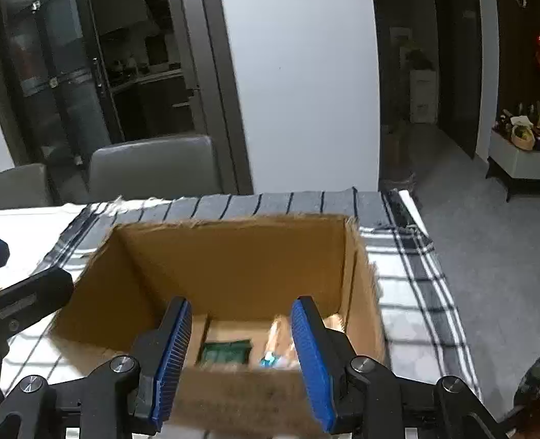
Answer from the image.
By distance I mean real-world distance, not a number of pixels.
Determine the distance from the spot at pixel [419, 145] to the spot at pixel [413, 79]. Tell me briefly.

The distance is about 0.84 m.

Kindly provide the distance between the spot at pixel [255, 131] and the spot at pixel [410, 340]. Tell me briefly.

approx 1.18 m

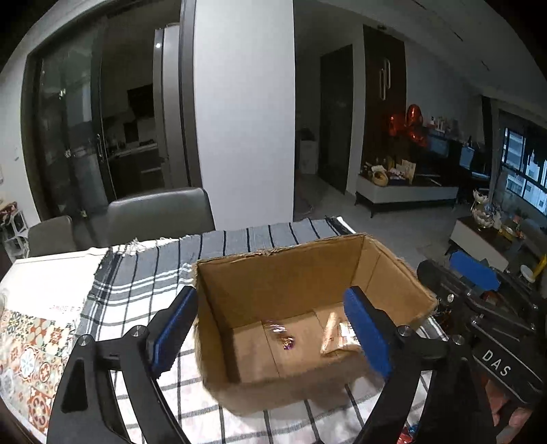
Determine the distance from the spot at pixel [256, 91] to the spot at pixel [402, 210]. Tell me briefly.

The distance is about 2.28 m.

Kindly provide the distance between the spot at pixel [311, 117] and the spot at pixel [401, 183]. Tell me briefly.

approx 1.93 m

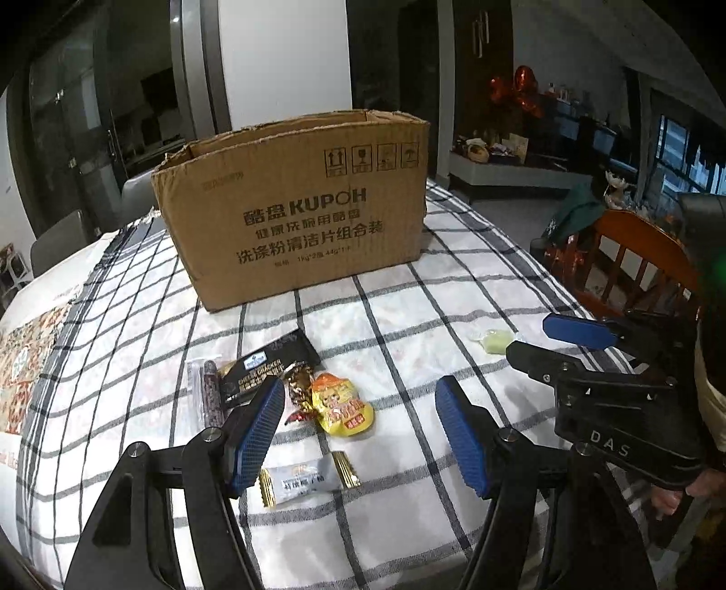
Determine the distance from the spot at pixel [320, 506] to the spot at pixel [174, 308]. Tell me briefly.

The distance is about 0.26 m.

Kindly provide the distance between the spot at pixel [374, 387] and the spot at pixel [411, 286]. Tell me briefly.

approx 0.12 m

